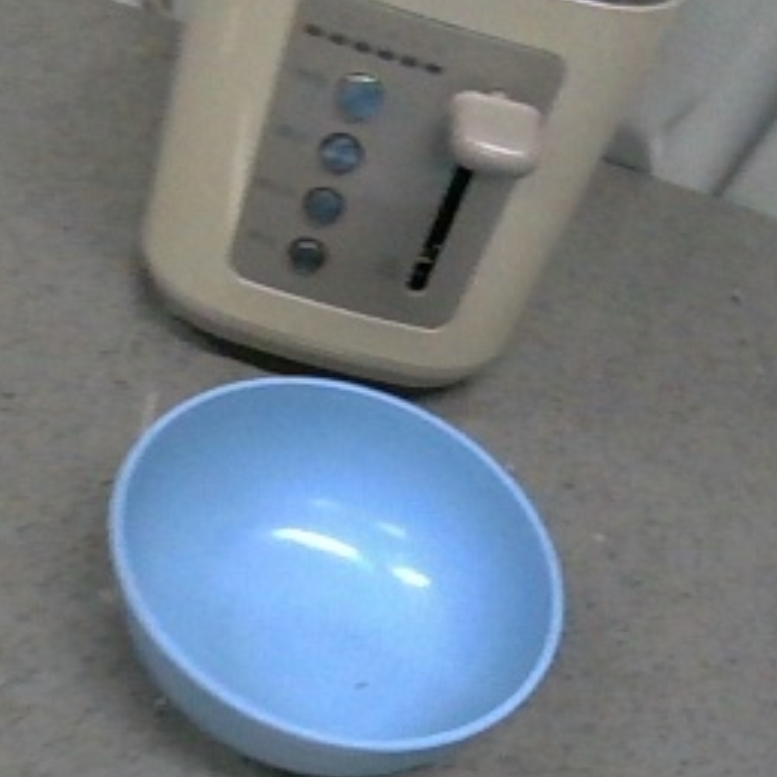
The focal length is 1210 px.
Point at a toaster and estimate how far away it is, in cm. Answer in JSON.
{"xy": [430, 7], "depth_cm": 35.0}
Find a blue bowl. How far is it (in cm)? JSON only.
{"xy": [337, 572], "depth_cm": 41.0}
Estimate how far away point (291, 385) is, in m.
0.385
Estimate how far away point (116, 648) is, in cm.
37.9
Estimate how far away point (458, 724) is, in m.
0.352
